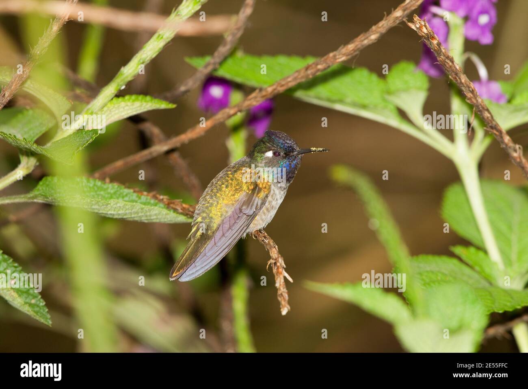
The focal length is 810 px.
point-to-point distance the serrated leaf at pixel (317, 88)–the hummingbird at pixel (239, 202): 5.3cm
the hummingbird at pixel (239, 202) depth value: 30.0cm
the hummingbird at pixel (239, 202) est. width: 2.6cm
